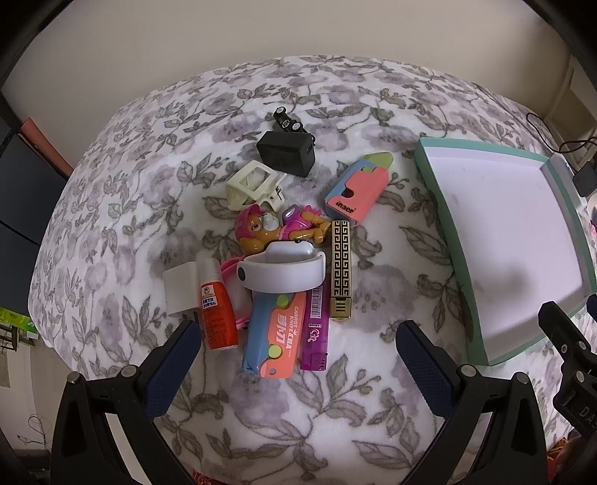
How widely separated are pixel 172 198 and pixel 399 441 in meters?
0.35

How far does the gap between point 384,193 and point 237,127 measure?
216 mm

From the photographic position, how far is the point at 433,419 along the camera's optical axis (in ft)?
0.43

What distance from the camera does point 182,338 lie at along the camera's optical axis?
0.286 feet

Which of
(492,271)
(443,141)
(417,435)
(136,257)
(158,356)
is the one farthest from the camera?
(136,257)

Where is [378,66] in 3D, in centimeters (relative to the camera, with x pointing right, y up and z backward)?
(15.5, 36.5, -30.7)

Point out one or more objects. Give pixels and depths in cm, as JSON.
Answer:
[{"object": "floral blanket", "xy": [123, 209], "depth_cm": 26.2}, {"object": "white block", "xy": [181, 293], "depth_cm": 17.5}, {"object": "purple lighter", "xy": [316, 332], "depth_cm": 16.6}]

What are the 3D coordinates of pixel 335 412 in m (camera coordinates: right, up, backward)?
(0.030, -0.123, -0.150)

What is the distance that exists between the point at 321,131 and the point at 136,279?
0.28m

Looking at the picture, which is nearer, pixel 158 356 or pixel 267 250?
pixel 158 356

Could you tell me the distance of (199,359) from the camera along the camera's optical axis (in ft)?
0.58

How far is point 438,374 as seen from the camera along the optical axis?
0.209 ft

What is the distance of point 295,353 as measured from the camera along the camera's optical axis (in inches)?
6.23

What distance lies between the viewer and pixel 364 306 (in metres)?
0.18

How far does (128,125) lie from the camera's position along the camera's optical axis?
37.5cm

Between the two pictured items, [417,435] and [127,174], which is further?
[127,174]

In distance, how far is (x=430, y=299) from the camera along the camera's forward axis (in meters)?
0.17

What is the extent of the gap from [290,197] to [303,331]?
5.05 inches
